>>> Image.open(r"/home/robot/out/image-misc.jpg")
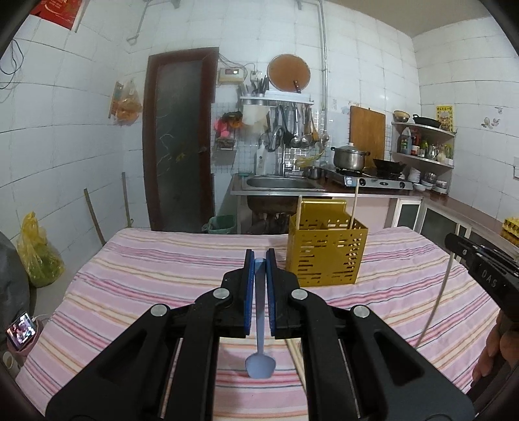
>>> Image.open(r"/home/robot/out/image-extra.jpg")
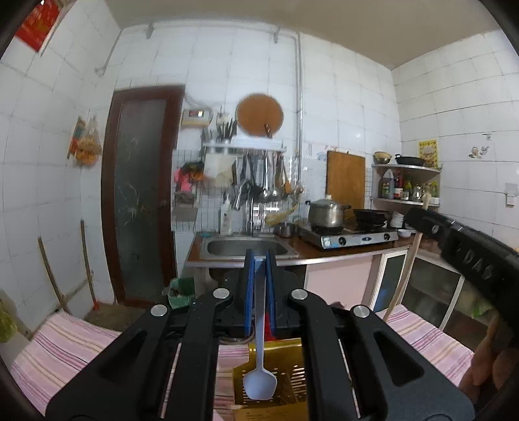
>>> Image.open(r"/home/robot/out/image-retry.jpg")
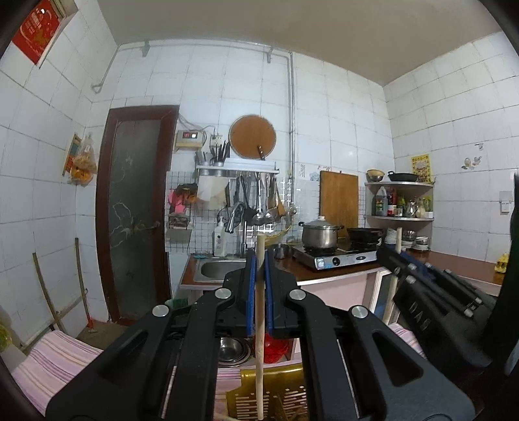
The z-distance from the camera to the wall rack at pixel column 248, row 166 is 141 cm.
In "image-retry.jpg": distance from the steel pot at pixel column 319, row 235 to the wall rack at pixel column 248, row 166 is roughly 68 cm
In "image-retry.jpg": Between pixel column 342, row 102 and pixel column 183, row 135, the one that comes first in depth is pixel column 183, row 135.
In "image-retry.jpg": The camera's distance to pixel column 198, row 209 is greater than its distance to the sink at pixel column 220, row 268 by 26 cm.
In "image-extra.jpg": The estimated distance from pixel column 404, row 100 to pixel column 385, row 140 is 65 cm.
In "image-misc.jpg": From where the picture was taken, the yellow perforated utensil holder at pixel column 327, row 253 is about 36 cm away.
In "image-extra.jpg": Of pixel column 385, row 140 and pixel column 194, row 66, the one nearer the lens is pixel column 194, row 66.
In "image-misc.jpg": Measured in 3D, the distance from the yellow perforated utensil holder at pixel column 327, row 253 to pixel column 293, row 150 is 132 cm.
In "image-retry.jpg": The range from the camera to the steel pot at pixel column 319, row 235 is 118 cm.
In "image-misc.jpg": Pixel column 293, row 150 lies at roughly 155 cm from the camera.
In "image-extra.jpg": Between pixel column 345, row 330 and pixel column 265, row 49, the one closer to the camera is pixel column 345, row 330.
